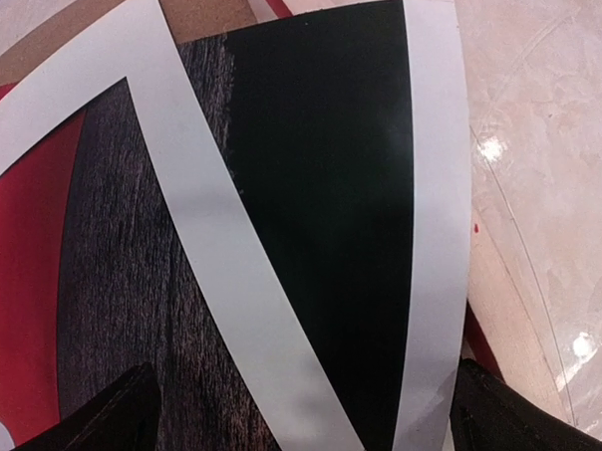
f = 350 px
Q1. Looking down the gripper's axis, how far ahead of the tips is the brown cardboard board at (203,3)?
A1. 10 cm

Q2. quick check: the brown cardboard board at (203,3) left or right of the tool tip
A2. Left

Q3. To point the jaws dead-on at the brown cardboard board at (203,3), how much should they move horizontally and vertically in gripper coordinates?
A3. Left: 4 cm, up: 11 cm

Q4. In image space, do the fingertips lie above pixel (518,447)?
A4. Yes

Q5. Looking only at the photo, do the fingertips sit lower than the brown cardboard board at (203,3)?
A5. Yes

